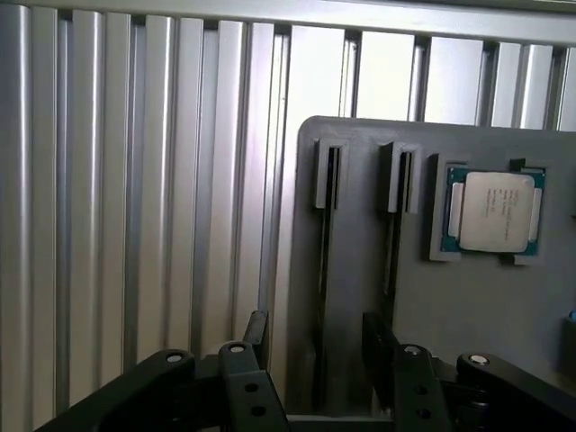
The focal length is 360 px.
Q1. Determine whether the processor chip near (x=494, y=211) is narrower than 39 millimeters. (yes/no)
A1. no

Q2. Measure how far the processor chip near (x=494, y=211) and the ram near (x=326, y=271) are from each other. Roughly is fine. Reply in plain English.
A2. ~95 millimeters

